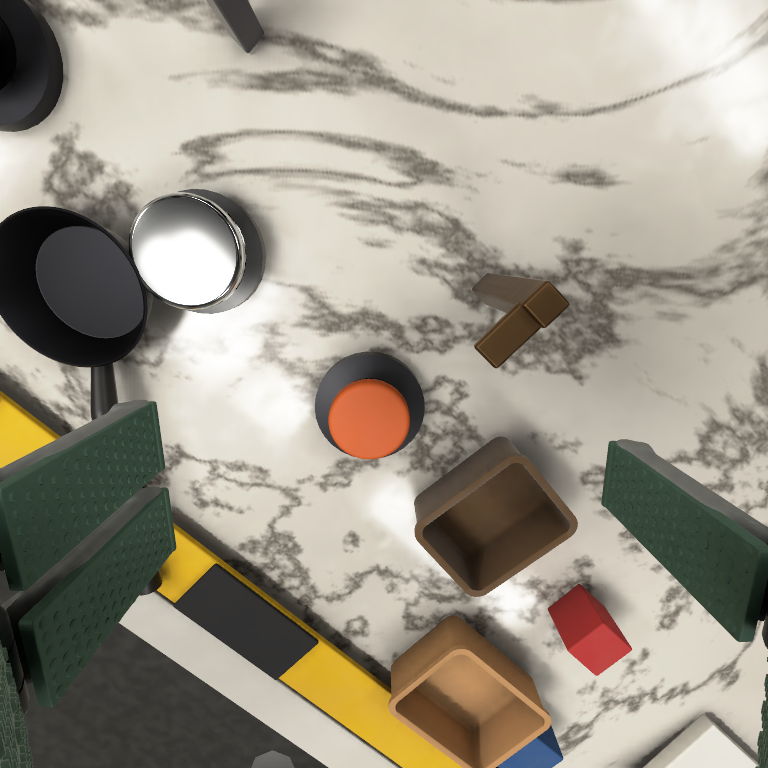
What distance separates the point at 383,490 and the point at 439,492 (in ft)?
0.172

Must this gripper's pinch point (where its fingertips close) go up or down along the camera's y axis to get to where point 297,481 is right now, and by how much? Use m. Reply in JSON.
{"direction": "down", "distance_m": 0.050}

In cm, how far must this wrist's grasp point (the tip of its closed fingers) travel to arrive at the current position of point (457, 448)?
22.5

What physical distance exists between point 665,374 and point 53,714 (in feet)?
6.320

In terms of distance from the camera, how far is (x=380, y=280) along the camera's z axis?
351 millimetres

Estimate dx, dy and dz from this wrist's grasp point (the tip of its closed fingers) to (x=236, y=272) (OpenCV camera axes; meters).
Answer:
(-0.100, -0.109, 0.135)

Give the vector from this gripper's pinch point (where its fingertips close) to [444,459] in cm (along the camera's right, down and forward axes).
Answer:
(5.1, 3.0, 21.8)

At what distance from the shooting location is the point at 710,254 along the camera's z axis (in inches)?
13.74

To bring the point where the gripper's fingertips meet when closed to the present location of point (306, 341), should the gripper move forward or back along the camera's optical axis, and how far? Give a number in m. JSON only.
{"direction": "forward", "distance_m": 0.190}

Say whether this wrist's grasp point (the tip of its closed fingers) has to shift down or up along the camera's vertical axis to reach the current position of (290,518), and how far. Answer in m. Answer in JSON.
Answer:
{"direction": "down", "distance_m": 0.084}

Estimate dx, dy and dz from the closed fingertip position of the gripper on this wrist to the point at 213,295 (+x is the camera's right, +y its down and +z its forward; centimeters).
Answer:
(-11.7, -9.4, 13.8)

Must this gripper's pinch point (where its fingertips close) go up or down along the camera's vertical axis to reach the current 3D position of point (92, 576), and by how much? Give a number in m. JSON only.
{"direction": "down", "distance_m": 0.020}

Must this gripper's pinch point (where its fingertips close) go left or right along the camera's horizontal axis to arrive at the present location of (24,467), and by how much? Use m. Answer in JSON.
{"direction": "left", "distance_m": 0.089}

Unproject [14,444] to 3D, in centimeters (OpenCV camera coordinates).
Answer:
(-29.3, 4.8, 36.2)

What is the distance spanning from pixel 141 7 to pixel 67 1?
0.157ft

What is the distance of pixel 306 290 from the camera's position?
35.2 cm

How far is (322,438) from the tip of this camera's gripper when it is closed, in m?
0.218

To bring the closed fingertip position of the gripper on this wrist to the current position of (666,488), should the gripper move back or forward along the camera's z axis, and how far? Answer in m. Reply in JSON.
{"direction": "back", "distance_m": 0.036}

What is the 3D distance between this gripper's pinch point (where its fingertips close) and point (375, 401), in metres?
0.157

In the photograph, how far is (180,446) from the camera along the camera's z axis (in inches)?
15.12
